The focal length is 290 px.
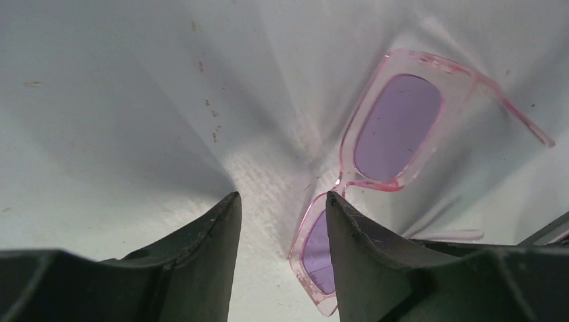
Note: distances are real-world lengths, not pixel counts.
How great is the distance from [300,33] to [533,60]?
157 millimetres

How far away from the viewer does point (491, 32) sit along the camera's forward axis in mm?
155

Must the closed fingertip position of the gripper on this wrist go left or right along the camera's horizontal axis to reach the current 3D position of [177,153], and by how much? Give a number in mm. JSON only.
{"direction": "left", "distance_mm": 47}

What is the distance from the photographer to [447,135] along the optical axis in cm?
18.4

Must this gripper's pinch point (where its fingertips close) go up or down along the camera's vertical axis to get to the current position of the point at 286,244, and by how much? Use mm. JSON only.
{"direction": "down", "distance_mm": 34}

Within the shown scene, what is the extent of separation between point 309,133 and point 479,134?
128mm

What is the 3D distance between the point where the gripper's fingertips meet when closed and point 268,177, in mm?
12

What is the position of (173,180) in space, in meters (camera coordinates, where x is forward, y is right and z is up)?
(0.133, -0.052, -0.008)

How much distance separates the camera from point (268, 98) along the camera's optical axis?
0.130 m

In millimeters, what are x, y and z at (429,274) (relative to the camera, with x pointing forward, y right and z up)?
(44, 22, -17)

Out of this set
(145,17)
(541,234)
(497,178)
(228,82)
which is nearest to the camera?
(145,17)

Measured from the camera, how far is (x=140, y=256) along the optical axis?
69 mm

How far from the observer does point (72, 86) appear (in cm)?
10.2

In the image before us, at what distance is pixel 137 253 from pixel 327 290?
18.3cm

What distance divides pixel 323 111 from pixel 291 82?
0.024 metres

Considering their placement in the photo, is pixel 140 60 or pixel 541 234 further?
pixel 541 234

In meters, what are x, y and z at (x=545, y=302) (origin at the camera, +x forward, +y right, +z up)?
(0.030, 0.027, -0.015)

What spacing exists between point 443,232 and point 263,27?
8.73 inches

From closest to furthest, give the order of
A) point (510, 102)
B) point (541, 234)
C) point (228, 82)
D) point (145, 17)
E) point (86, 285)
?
point (86, 285)
point (145, 17)
point (228, 82)
point (510, 102)
point (541, 234)

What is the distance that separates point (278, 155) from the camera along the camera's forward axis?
5.78 inches

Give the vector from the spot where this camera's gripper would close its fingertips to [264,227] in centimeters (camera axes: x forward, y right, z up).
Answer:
(1.9, -1.1, -2.0)

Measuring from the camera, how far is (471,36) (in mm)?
152

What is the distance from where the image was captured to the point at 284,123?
0.455 ft

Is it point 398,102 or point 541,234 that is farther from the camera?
point 541,234

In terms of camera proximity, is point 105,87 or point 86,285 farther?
point 105,87

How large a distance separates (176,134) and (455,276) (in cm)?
11.3

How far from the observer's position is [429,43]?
0.145 m
